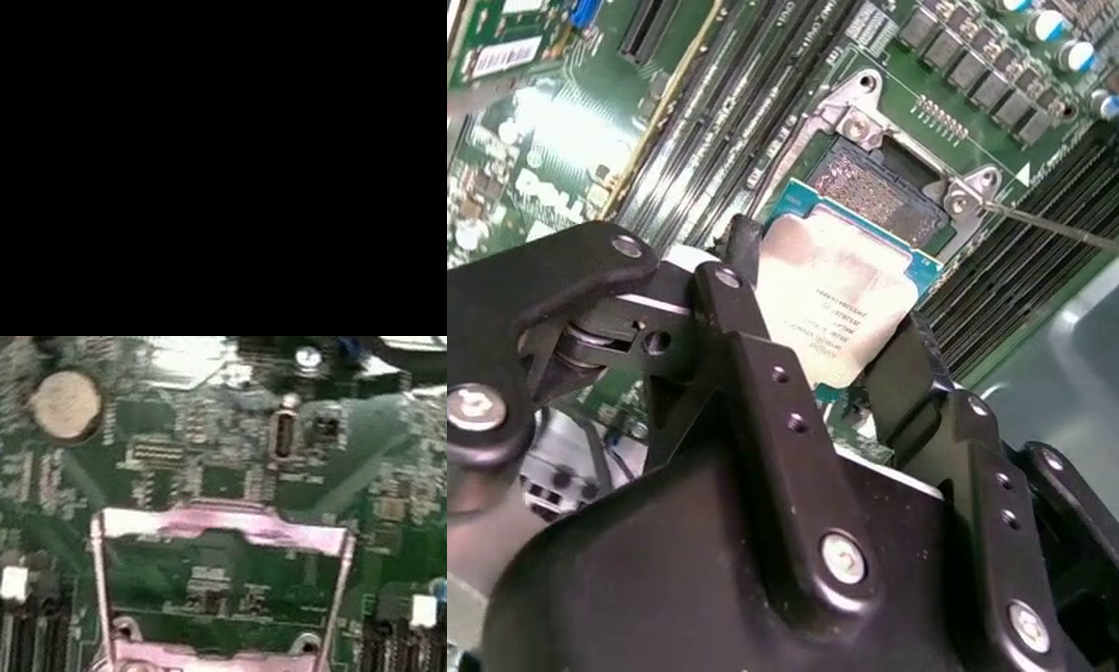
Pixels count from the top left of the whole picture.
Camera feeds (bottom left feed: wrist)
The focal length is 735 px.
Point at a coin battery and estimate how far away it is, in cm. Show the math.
Position in the image: (65, 403)
Opposite edges: (43, 380), (93, 430)
Size in the image = sqrt((93 - 43)**2 + (430 - 380)**2) = 71 px
Real size ~ 2.2 cm
Depth = focal length * real size / size in the image = 735 * 2.2 / 71 = 22.8 cm
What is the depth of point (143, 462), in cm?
22.3
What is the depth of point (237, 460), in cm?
22.3
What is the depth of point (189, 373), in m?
0.22
